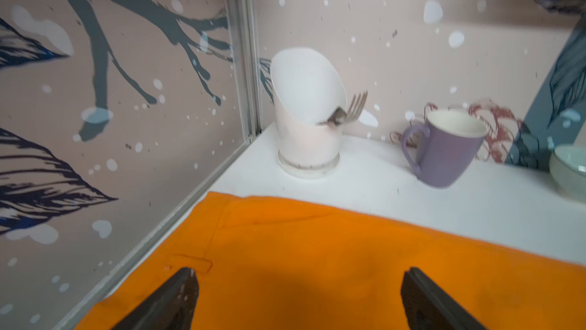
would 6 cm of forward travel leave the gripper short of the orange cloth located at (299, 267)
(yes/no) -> Yes
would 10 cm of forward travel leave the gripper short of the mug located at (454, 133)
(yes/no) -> Yes
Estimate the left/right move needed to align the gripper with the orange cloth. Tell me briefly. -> Roughly 0.2 cm left for the orange cloth.
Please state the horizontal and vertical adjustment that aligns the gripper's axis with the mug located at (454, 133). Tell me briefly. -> You'd move 21.2 cm right and 2.5 cm down.
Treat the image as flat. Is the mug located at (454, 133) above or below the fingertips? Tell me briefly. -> The mug located at (454, 133) appears above the fingertips in the image.
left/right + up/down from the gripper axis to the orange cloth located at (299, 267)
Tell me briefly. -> Move 0.2 cm left and 13.4 cm down.
